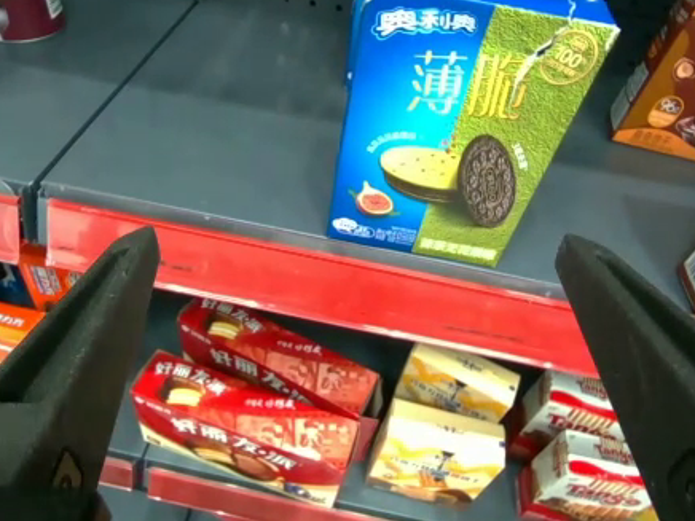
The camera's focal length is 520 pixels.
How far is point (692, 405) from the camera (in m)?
0.076
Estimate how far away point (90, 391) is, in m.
0.084
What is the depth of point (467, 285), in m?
0.256
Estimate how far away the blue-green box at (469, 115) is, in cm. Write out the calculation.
Real span ≈ 8.9 cm
Edge pixels: (348, 102), (570, 127)
Apparent span = √((570 - 348)² + (127 - 102)²) = 223 px
Depth = focal length · real span / apparent span = 520 · 8.9 / 223 = 20.8 cm
